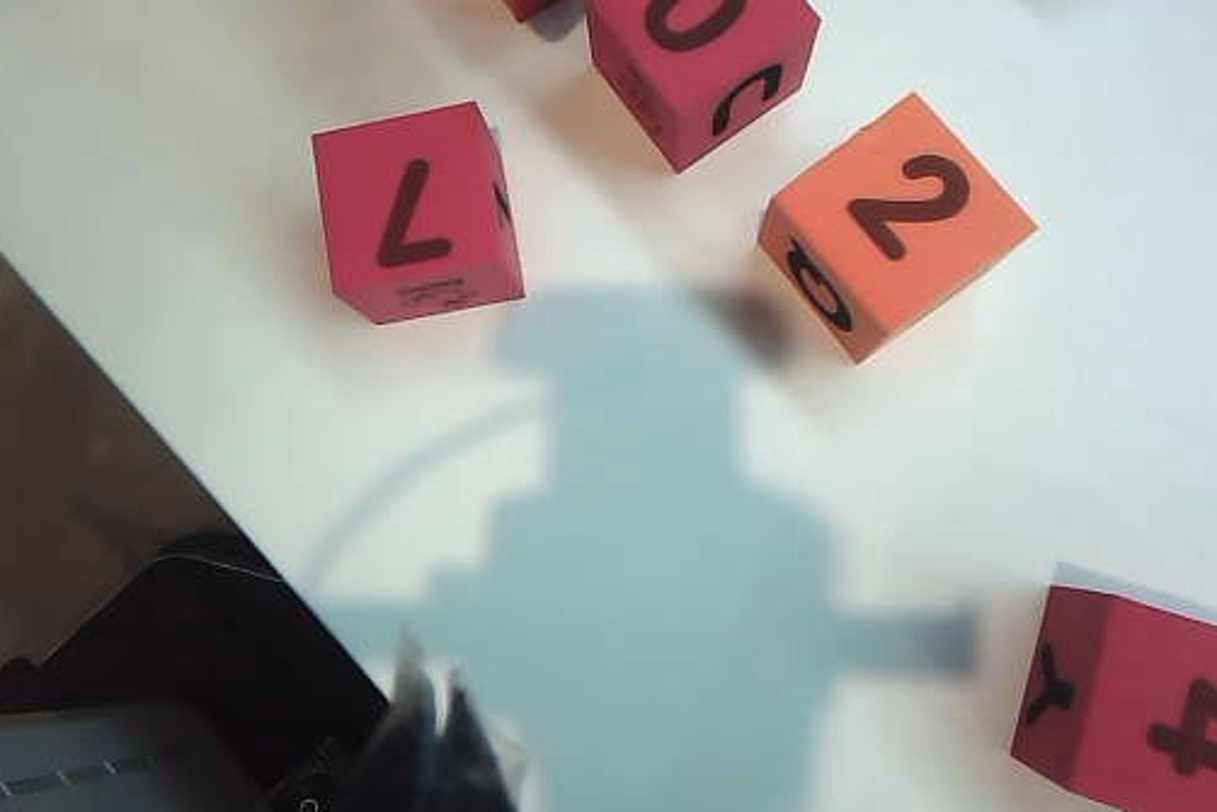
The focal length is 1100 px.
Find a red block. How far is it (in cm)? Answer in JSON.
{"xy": [415, 204], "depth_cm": 31.9}
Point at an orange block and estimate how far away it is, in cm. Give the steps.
Location: (895, 219)
Opposite edges: (803, 294), (973, 157)
Size in the image = √((973 − 803)² + (294 − 157)²) = 218 px
Physical size ≈ 6.2 cm
Distance from the camera = focal length × physical size / size in the image = 1100 × 6.2 / 218 = 31.3 cm
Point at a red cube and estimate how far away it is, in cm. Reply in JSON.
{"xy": [701, 25], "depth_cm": 32.2}
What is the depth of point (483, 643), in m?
0.338
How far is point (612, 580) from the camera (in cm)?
33.8
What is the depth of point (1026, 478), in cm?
33.2
